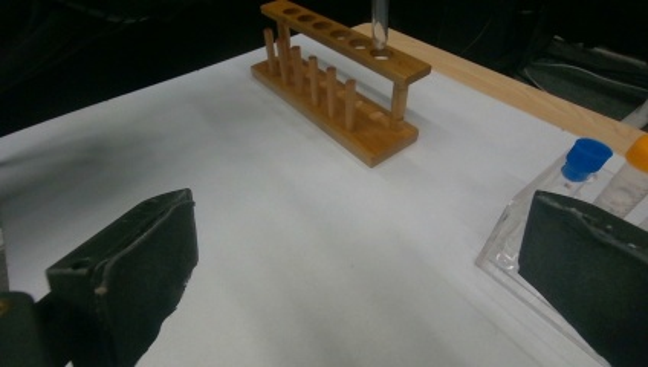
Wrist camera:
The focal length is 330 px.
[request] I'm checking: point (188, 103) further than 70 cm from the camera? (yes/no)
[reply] No.
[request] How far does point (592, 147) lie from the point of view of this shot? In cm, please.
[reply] 16.6 cm, roughly.
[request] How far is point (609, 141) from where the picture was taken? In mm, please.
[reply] That's 374 mm.
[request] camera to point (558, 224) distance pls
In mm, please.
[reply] Roughly 76 mm.
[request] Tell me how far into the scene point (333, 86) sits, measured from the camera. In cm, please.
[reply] Roughly 33.4 cm from the viewpoint.
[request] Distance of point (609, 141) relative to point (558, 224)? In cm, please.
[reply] They're about 40.6 cm apart.
